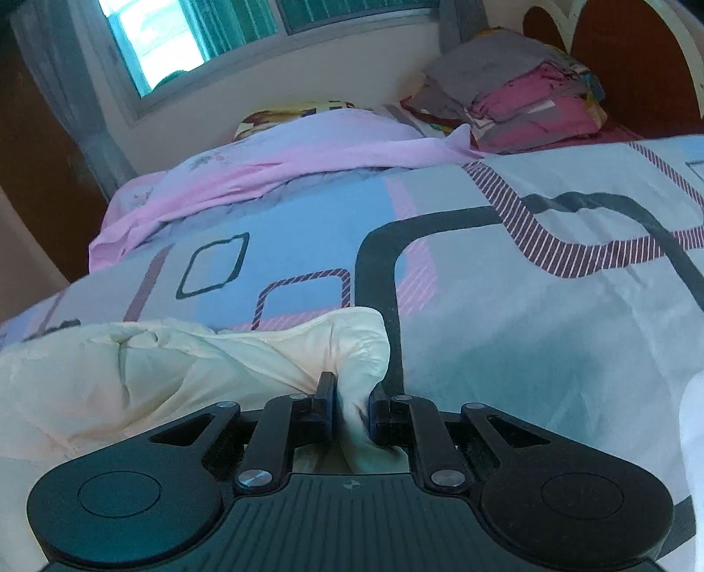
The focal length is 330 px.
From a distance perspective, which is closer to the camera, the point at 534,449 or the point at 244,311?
the point at 534,449

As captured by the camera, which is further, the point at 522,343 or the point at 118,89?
the point at 118,89

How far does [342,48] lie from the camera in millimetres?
1143

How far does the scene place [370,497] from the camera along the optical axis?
53 millimetres

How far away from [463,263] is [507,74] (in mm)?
1010

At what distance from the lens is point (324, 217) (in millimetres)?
257

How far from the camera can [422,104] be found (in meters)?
1.111

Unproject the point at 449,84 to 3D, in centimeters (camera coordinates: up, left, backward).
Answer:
(80.4, -34.6, -96.0)

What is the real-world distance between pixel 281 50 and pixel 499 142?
1.061m

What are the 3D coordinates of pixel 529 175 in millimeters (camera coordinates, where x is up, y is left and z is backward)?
(110, -147, -233)

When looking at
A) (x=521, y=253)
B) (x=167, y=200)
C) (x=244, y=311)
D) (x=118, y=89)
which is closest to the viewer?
(x=521, y=253)

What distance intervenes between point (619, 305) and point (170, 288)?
1.082 feet

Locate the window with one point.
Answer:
(233, 28)

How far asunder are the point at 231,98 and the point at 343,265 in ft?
4.937

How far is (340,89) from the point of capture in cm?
127.5

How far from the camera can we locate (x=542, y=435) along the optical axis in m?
0.069

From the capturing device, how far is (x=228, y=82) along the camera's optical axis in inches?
46.71

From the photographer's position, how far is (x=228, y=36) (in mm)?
1072
